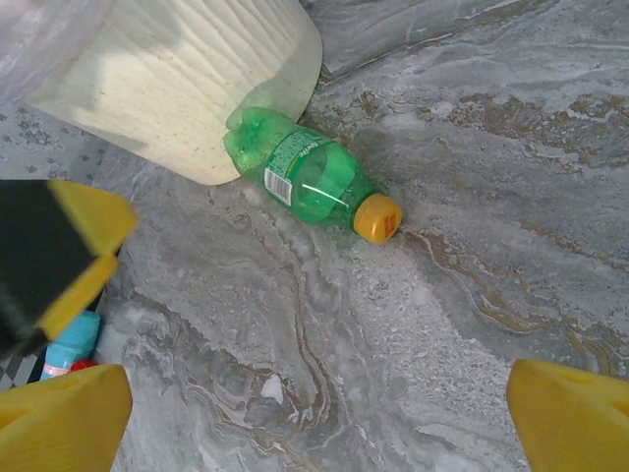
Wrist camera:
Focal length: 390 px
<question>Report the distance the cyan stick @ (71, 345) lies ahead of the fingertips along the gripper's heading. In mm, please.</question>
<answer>Approx. 259 millimeters</answer>
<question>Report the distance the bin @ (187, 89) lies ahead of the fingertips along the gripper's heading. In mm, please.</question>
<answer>Approx. 246 millimeters</answer>
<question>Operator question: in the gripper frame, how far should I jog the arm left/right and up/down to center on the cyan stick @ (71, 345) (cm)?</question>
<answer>Left by 26.9 centimeters / down by 21.5 centimeters</answer>
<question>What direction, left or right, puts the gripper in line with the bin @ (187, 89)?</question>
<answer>Left</answer>
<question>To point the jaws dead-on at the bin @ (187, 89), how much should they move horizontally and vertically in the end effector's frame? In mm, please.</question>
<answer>Left by 100 millimeters / up by 48 millimeters</answer>
